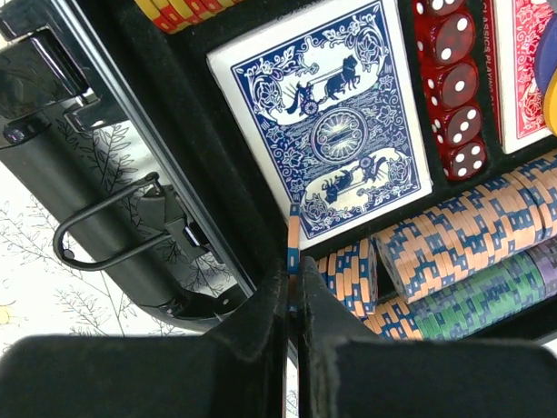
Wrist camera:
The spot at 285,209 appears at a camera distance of 161 mm.
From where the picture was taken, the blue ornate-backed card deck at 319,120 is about 144 mm away.
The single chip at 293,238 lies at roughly 134 mm from the camera.
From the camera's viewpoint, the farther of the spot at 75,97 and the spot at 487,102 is the spot at 487,102.
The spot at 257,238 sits 150 mm from the camera.
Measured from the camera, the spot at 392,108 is 148 mm away.
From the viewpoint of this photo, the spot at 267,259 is 154 mm away.
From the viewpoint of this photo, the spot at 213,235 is 131 mm away.
